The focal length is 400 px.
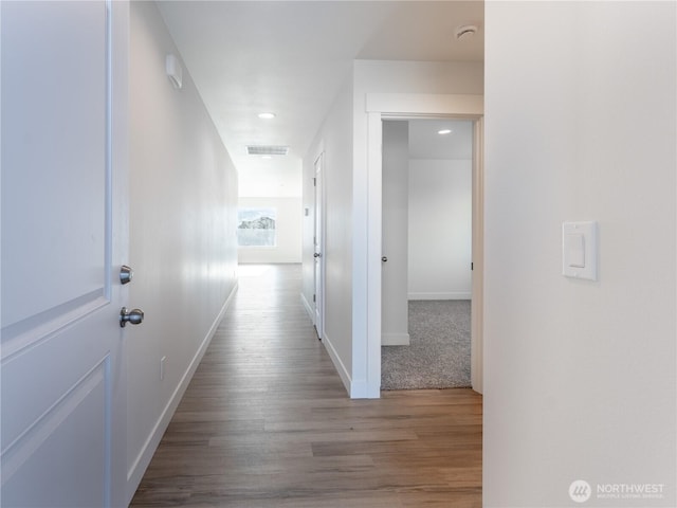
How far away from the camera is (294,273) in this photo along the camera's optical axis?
11250 mm

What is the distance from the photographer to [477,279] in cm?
298

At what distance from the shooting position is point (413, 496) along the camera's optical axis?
1753 mm

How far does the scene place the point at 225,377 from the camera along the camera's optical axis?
10.5 ft

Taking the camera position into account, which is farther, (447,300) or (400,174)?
(447,300)

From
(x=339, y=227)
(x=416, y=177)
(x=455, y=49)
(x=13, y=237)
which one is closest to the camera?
(x=13, y=237)

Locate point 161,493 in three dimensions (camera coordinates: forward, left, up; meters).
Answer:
(1.74, 0.77, -1.04)

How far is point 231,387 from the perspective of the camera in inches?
117

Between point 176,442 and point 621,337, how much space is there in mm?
2203

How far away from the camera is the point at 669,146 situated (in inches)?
23.8

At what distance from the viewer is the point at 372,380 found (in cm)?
283

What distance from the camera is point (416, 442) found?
2.21 metres

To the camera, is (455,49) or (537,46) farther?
(455,49)

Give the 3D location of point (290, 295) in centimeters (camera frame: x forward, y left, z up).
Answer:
(741, 89, -78)

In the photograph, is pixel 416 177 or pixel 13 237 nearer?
pixel 13 237

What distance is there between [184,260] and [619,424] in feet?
8.76

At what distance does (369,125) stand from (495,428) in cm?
217

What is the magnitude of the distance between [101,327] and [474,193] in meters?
2.69

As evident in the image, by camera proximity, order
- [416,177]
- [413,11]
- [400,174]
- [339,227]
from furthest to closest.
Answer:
[416,177]
[400,174]
[339,227]
[413,11]

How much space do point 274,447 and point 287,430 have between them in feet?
0.64

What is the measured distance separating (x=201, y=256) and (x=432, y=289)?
177 inches

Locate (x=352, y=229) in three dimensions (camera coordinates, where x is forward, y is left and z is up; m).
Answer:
(2.82, -0.10, 0.18)

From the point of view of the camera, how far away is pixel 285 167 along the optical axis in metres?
7.63
